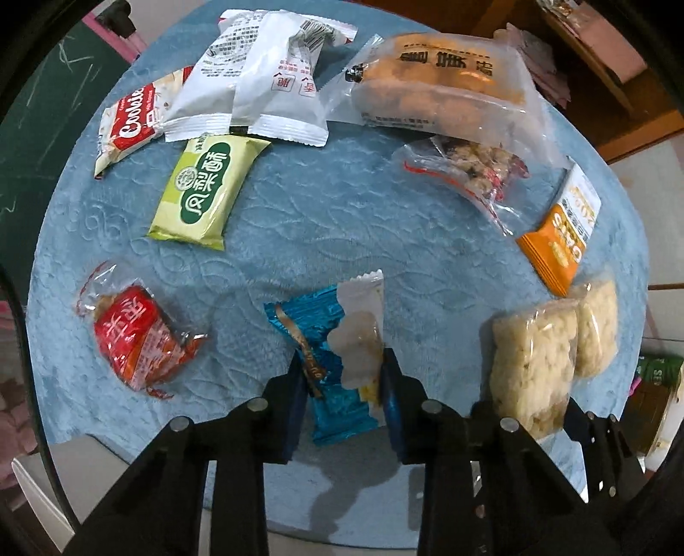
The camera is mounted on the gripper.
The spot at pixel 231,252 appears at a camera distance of 12.6 cm.
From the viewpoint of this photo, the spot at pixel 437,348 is 13.5 cm away.
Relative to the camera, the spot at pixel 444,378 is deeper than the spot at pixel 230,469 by 8.6 cm.
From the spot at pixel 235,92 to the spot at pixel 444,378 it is 19.0 cm.
